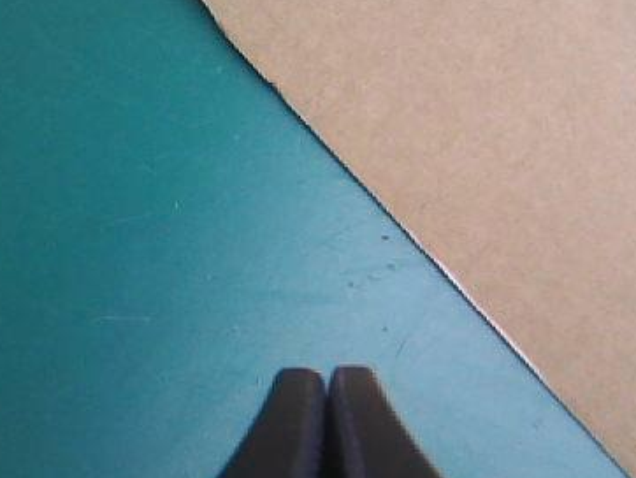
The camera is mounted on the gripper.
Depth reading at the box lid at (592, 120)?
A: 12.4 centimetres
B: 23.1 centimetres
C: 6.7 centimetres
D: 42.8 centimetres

B: 23.1 centimetres

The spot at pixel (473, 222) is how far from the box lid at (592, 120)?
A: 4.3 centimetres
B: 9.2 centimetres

A: 4.3 centimetres

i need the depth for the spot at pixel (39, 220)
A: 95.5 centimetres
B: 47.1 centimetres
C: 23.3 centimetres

C: 23.3 centimetres

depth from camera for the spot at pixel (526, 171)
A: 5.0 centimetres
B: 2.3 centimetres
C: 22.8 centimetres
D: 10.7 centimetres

C: 22.8 centimetres

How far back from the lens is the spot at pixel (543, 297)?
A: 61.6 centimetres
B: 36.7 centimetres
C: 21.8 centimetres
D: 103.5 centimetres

C: 21.8 centimetres

